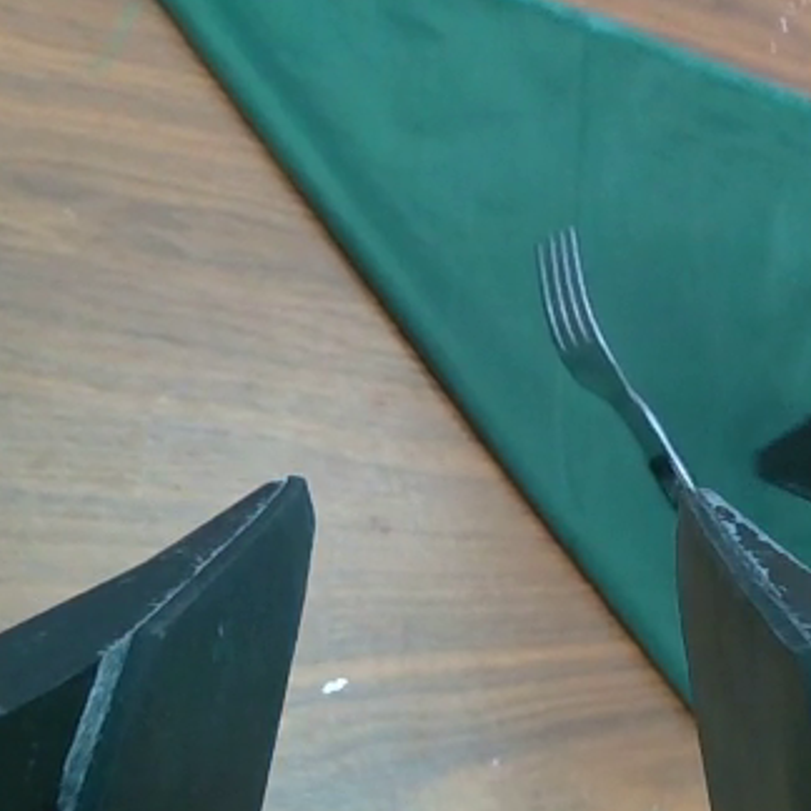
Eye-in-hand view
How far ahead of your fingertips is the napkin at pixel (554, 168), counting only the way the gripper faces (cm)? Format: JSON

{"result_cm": 25.0}

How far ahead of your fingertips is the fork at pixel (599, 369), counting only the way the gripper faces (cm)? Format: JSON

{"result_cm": 18.1}

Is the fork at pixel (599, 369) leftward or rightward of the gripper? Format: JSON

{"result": "right"}

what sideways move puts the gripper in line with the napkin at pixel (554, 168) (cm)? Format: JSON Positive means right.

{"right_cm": 1.4}

